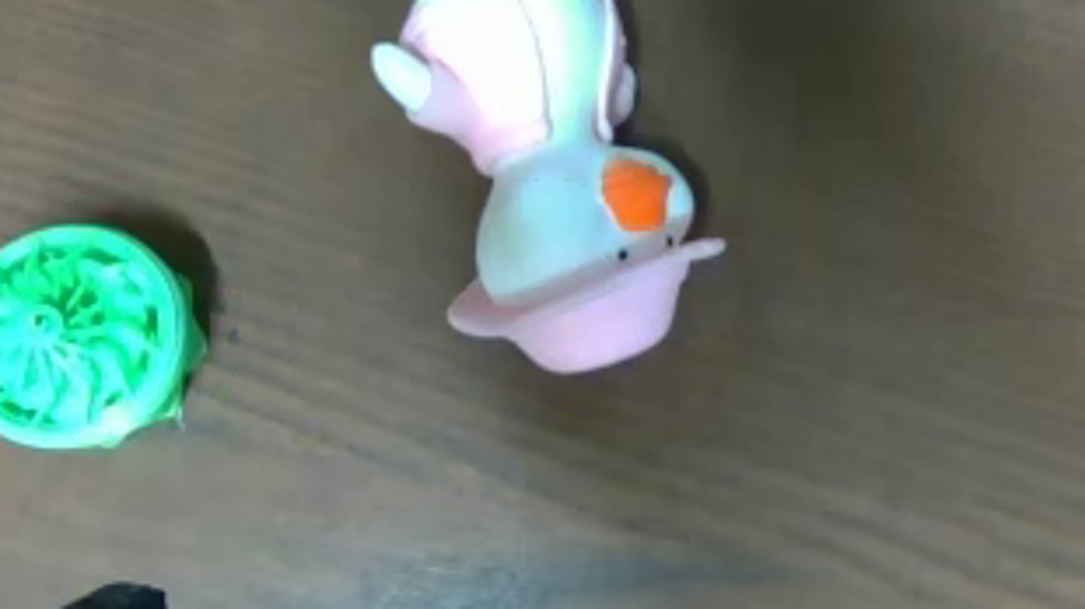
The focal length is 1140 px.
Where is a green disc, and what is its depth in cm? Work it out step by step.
Pixel: (75, 334)
Edge pixels: (78, 225), (78, 446)
Size in the image = 446 - 225 = 221 px
Real size ≈ 5.1 cm
Depth = focal length · real size / size in the image = 1140 · 5.1 / 221 = 26.3 cm
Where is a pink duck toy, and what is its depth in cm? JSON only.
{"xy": [540, 194], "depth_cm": 25.4}
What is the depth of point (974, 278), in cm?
31.1
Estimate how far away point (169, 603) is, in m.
0.273
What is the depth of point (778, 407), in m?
0.298
